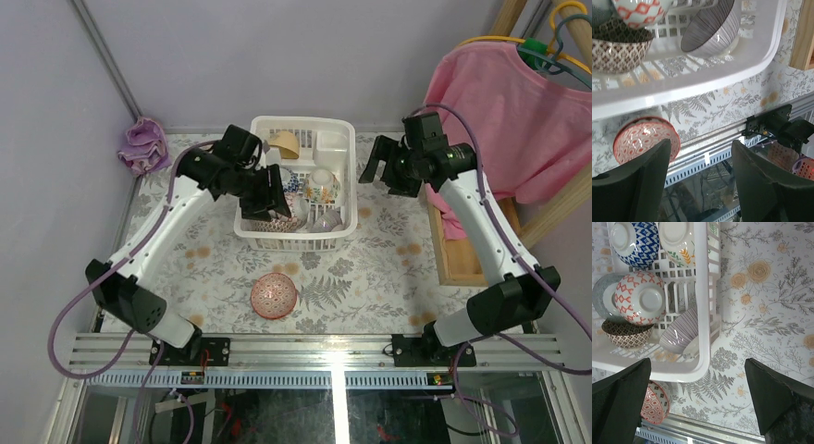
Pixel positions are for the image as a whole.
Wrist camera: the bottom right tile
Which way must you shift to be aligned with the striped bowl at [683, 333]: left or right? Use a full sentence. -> With respect to the fingers, the striped bowl at [683, 333] is located on the left.
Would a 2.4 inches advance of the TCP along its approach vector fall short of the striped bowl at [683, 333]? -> yep
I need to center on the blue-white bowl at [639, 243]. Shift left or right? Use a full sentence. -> With the gripper as reference, the blue-white bowl at [639, 243] sits to the left.
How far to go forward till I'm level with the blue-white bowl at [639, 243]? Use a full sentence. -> Counting only the direction the gripper points, the blue-white bowl at [639, 243] is ahead of the jaw tips by 29.7 centimetres.
